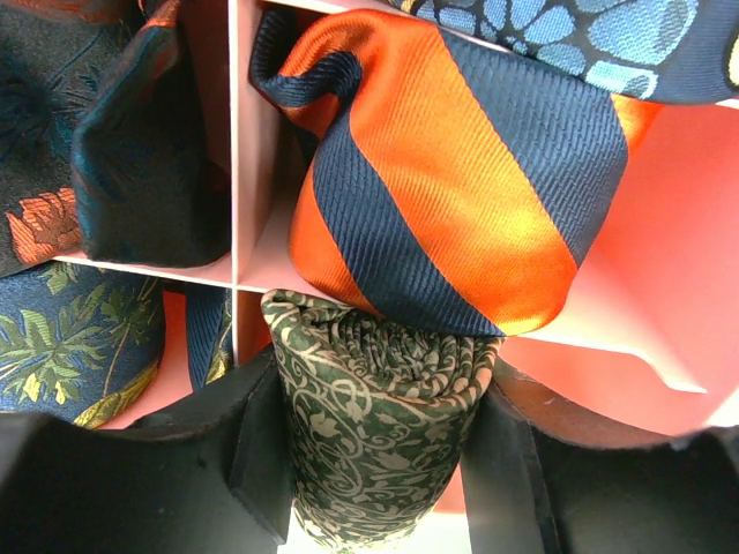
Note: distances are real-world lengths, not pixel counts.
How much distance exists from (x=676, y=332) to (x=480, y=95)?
8.8 centimetres

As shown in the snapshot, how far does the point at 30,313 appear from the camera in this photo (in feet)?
0.35

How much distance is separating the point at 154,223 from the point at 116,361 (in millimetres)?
60

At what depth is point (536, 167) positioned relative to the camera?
0.08 m

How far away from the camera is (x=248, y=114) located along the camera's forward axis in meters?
0.09

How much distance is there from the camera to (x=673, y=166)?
0.12m

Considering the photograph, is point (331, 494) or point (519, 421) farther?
point (331, 494)

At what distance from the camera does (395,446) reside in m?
0.09

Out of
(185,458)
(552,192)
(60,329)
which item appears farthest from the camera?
(60,329)

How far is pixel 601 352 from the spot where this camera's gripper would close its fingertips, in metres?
0.07

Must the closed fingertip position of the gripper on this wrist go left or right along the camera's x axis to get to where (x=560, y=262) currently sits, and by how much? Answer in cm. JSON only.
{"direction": "right", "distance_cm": 4.0}

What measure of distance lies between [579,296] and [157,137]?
4.64 inches

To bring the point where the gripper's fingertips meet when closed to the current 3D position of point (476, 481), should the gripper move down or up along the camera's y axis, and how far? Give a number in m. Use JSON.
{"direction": "down", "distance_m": 0.029}

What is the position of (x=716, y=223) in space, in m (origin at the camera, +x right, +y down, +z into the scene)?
(0.084, -0.013, 0.109)

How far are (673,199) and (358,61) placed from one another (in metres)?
0.10

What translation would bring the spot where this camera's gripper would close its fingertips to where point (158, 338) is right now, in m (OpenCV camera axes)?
(-0.073, 0.001, 0.000)

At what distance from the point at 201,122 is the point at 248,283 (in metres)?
0.04

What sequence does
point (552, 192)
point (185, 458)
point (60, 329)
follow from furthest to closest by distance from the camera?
1. point (60, 329)
2. point (552, 192)
3. point (185, 458)

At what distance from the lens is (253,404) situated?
0.09 metres

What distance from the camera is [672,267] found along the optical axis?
4.79 inches

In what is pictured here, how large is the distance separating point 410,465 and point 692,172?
105mm

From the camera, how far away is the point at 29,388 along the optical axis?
0.375 ft

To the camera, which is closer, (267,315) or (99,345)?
(267,315)

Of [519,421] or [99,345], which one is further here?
[99,345]

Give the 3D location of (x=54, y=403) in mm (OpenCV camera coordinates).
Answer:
(-87, 34, 120)

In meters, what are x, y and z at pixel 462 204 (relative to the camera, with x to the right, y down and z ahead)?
(0.017, -0.014, 0.087)

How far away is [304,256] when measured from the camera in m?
0.11
